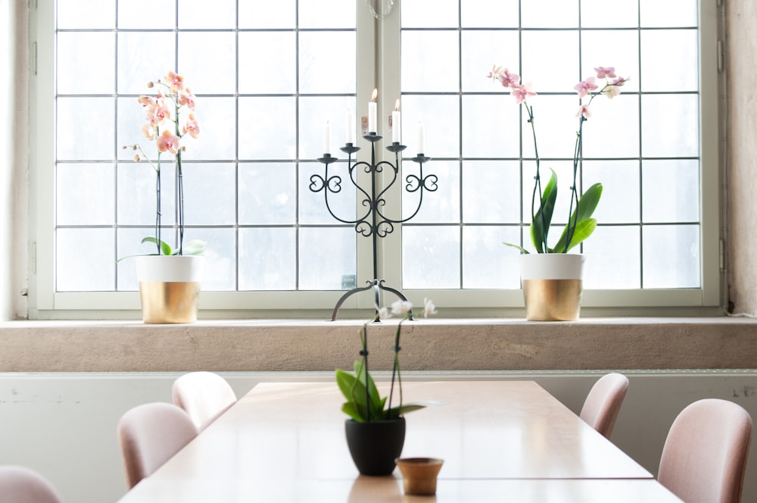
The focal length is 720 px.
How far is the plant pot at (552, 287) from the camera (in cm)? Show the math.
Opposite edges: (552, 253), (552, 321)
Real size ≈ 27.1 cm
Size in the image = 321 - 253 = 68 px
Depth = focal length × real size / size in the image = 720 × 27.1 / 68 = 286.9 cm
